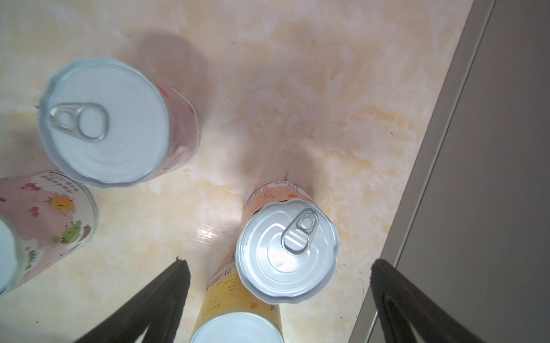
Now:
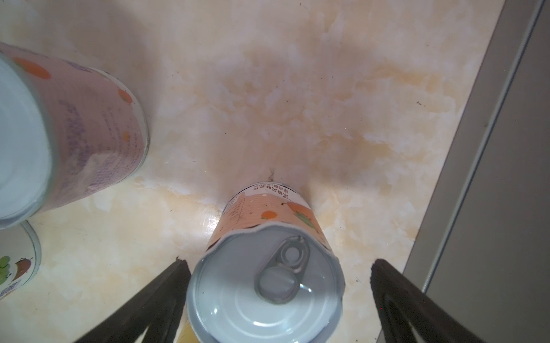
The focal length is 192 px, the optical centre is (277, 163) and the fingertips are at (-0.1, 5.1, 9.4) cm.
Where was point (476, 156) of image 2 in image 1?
[429, 174]
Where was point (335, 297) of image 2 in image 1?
[332, 255]
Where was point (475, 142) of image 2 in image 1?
[429, 164]
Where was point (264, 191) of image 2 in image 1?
[283, 185]
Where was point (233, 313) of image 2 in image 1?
[264, 261]
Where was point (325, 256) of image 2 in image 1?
[328, 225]
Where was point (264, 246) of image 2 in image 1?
[290, 214]
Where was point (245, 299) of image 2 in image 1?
[273, 250]
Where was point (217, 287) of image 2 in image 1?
[256, 241]
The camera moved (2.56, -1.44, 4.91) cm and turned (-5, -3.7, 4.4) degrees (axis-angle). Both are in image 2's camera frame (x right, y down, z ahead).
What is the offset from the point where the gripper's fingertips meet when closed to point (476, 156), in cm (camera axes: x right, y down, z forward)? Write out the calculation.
In image 1: (429, 174)
Lens distortion: small
Without the rotation = (429, 174) rotated by (5, 3.7, -4.4) degrees = (450, 145)
Parallax in x = 450 − 476 = -26 px
Pixels from centre = 450 − 277 = 173 px
Depth = (focal length × move right − pixels from centre × move ahead) / parallax = (192 × 2.56 − 173 × 4.91) / (-26) = (491.52 − 849.43) / (-26) = -357.91 / (-26) = 13.8 cm
Right of the camera = (x − centre x) × depth / focal length = (476 − 277) × 13.8 / 192 = 14.3 cm
Down from the camera = (y − centre y) × depth / focal length = (156 − 163) × 13.8 / 192 = -0.5 cm
From the fingertips = (right, down, depth) − fingertips = (14.3, -0.5, 13.8) − (-0.1, 5.1, 9.4) = (14.4, -5.6, 4.4) cm
Would closing now pinch that exact spot? no
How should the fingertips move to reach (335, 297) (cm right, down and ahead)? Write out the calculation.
In image 1: (332, 255)
Lens distortion: small
Without the rotation = (332, 255) rotated by (5, 3.7, -4.4) degrees = (350, 232)
Parallax in y = 232 − 297 = -65 px
Pixels from centre = 232 − 163 = 69 px
Depth = (focal length × move down − pixels from centre × move ahead) / parallax = (192 × (-1.44) − 69 × 4.91) / (-65) = (-276.48 − 338.79) / (-65) = -615.27 / (-65) = 9.5 cm
Right of the camera ≈ 2.8 cm
Down from the camera ≈ 6.2 cm
From the fingertips = (right, down, depth) − fingertips = (2.8, 6.2, 9.5) − (-0.1, 5.1, 9.4) = (2.9, 1.1, 0.1) cm
Would closing now pinch that exact spot? maybe
